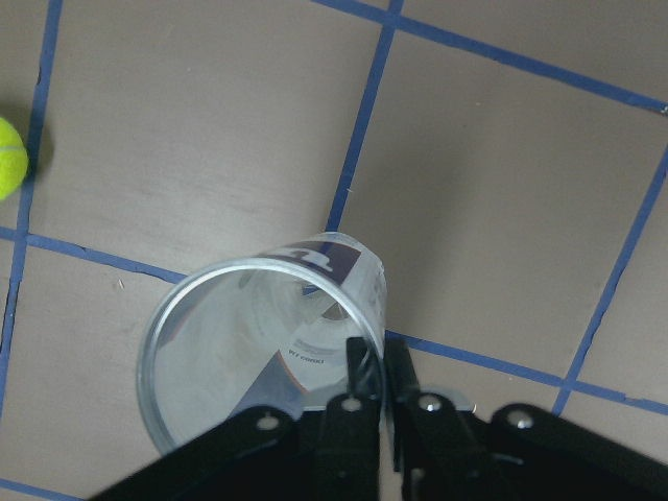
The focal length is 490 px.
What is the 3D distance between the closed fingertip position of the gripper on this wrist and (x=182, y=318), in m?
0.07

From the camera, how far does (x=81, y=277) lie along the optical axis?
1.311 ft

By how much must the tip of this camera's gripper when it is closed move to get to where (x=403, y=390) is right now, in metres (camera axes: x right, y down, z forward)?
(0.004, -0.003, -0.037)

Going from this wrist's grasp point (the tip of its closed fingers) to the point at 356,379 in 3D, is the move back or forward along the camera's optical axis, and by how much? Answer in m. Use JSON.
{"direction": "back", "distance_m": 0.032}

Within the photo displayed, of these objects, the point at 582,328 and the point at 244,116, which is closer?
the point at 244,116

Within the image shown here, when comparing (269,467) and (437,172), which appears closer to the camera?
(269,467)

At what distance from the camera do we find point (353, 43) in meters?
0.36

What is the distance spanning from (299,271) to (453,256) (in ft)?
0.87

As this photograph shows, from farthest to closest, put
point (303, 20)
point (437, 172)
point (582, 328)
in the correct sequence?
1. point (582, 328)
2. point (437, 172)
3. point (303, 20)

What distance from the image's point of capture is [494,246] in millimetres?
398

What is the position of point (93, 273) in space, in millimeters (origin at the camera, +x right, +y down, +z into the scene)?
(-204, 21, 399)

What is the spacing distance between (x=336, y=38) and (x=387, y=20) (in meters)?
0.04

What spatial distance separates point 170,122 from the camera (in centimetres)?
37.2

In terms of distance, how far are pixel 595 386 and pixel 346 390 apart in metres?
0.39

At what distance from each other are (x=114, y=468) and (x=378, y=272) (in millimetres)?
351

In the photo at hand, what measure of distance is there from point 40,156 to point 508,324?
40.0 centimetres

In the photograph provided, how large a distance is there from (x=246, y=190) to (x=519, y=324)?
252 mm

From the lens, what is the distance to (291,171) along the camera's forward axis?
1.252 ft

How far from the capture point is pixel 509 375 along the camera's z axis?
0.42m

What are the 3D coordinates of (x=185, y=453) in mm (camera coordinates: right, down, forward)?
(-31, 40, 96)

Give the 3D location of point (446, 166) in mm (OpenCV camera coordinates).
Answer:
(81, -64, 382)

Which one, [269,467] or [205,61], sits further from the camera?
[205,61]

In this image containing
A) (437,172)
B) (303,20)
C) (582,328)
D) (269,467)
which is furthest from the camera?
(582,328)

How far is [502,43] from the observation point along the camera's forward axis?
361 mm

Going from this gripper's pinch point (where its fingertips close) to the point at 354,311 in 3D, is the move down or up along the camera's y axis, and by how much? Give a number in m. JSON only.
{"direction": "up", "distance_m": 0.021}

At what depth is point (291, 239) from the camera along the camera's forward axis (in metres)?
0.40

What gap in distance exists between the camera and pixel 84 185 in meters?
0.38
